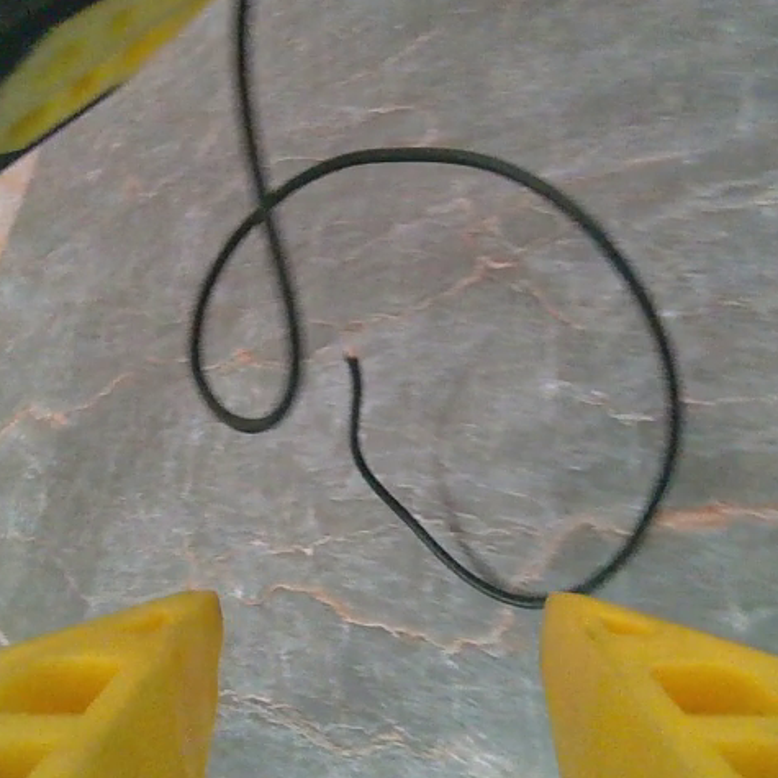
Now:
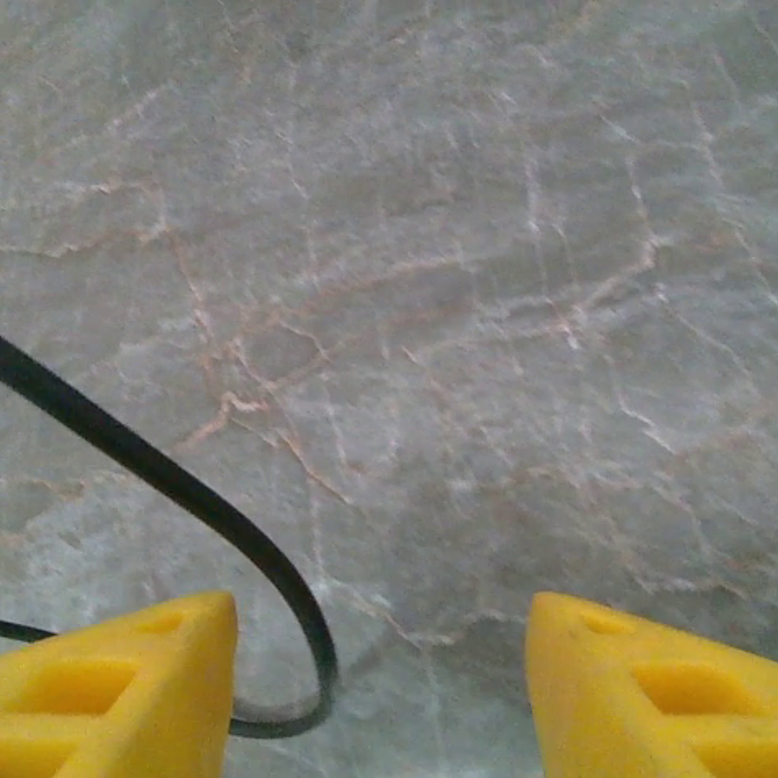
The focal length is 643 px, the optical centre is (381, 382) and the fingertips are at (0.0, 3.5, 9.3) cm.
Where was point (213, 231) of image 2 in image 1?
[476, 139]
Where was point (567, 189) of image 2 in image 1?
[777, 98]
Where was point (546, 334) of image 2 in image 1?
[747, 207]
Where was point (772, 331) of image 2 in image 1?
out of view
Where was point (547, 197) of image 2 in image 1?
[759, 105]
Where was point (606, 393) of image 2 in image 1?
out of view
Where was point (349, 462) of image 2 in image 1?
[579, 302]
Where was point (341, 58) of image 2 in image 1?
[590, 3]
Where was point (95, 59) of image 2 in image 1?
[373, 11]
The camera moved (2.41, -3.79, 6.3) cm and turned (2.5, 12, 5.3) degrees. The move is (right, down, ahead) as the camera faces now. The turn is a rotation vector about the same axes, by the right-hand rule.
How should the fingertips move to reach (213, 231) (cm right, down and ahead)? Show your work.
In image 1: (476, 139)
Lens distortion: small
With the camera's turn undone = (476, 139) rotated by (-2.5, -12, -5.3) degrees = (319, 170)
Shift in x = 319 - 213 = 106 px
Pixels from centre = 319 - 381 = -62 px
Depth = (focal length * move right - pixels from centre * move ahead) / shift = (643 * 2.41 - (-62) * 6.3) / 106 = (1549.63 - (-390.6)) / 106 = 1940.23 / 106 = 18.3 cm
Right of the camera = (x - centre x) * depth / focal length = (213 - 381) * 18.3 / 643 = -4.8 cm
Down from the camera = (y - centre y) * depth / focal length = (231 - 382) * 18.3 / 643 = -4.3 cm
From the fingertips = (right, down, depth) - fingertips = (-4.8, -4.3, 18.3) - (0.0, 3.5, 9.3) = (-4.8, -7.8, 9.0) cm
If I closed now, would that point be between the fingertips? no
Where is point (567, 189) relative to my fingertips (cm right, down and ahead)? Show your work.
In image 1: (777, 98)
Lens distortion: small
With the camera's turn undone = (777, 98) rotated by (-2.5, -12, -5.3) degrees = (583, 130)
Shift in y = 130 - 189 = -59 px
Pixels from centre = 130 - 382 = -252 px
Depth = (focal length * move down - pixels from centre * move ahead) / shift = (643 * (-3.79) - (-252) * 6.3) / (-59) = (-2436.97 - (-1587.6)) / (-59) = -849.37 / (-59) = 14.4 cm
Right of the camera = (x - centre x) * depth / focal length = (567 - 381) * 14.4 / 643 = 4.2 cm
Down from the camera = (y - centre y) * depth / focal length = (189 - 382) * 14.4 / 643 = -4.3 cm
From the fingertips = (right, down, depth) - fingertips = (4.2, -4.3, 14.4) - (0.0, 3.5, 9.3) = (4.2, -7.8, 5.1) cm
If I closed now, would that point be between the fingertips? no
